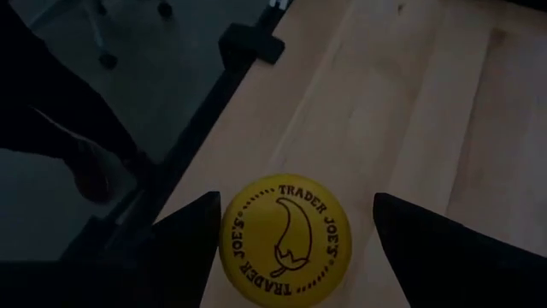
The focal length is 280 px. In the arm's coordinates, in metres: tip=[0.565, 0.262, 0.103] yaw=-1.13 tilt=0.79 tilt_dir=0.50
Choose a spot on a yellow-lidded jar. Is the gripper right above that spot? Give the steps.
Yellow-lidded jar: pixel (285, 238)
Going straight down, the gripper lands at: (302, 202)
Offset right in the image ≈ -0.006 m
Offset up in the image ≈ -0.016 m
Image right, in the arm's axes = (cos(yaw), sin(yaw)) = (cos(-1.13), sin(-1.13)) = (0.427, -0.904)
Image up, in the arm's axes = (-sin(yaw), cos(yaw)) = (0.904, 0.427)
Move = offset right × image right + offset up × image up = -0.006 × (0.427, -0.904) + (-0.016) × (0.904, 0.427) = (-0.017, -0.001) m
Target = tip + move = (0.565, 0.262) + (-0.017, -0.001) = (0.548, 0.261) m
Distance to move = √((-0.017)² + (-0.001)²) = 0.017 m
Lined up (within 0.02 m)? 0.017 < 0.02, so yes
